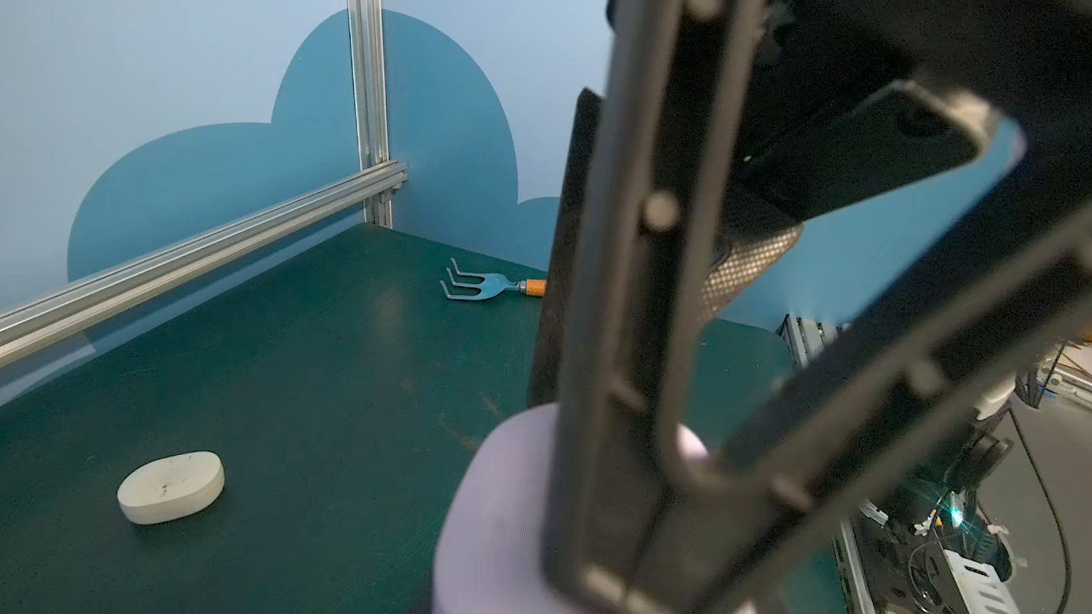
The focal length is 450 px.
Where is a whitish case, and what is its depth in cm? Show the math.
Pixel: (170, 487)
Opposite edges: (163, 457), (180, 518)
Span in pixels = √((180 − 163)² + (518 − 457)²) = 63 px
Real span ≈ 4.5 cm
Distance = focal length × real span ÷ span in pixels = 450 × 4.5 ÷ 63 = 32.1 cm
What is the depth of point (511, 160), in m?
0.73
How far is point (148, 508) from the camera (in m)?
0.32
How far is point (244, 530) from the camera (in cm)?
33.8
